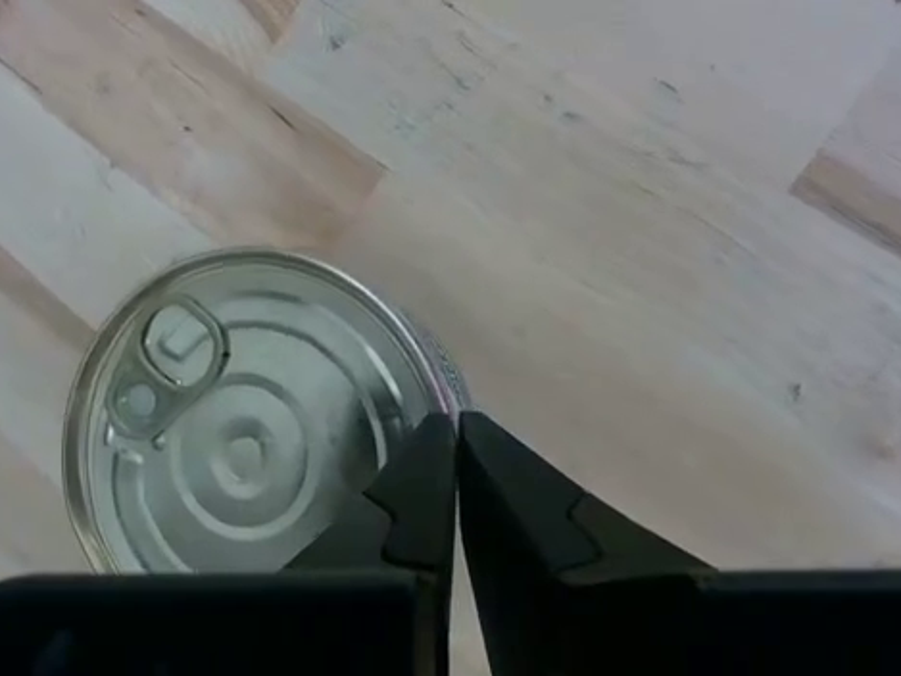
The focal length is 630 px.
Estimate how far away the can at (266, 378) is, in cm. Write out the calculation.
Actual span: about 8.3 cm
Edge pixels: (79, 541), (370, 290)
Span in the image = sqrt((370 - 79)^2 + (541 - 290)^2) = 384 px
Distance = focal length * actual span / span in the image = 630 * 8.3 / 384 = 13.6 cm
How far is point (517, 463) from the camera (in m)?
0.083
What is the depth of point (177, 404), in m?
0.134
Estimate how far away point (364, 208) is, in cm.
16.2
